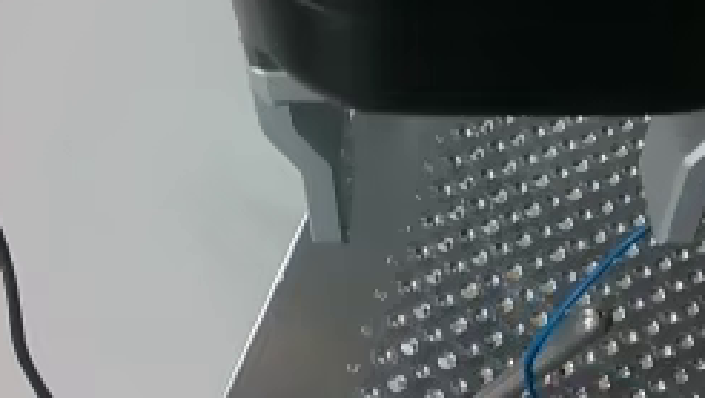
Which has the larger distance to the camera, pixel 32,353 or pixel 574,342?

Pixel 32,353

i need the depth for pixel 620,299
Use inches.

Approx. 18.2 in

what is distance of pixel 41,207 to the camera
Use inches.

Approx. 17.3 in

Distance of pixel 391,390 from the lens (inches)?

Approx. 16.7 in

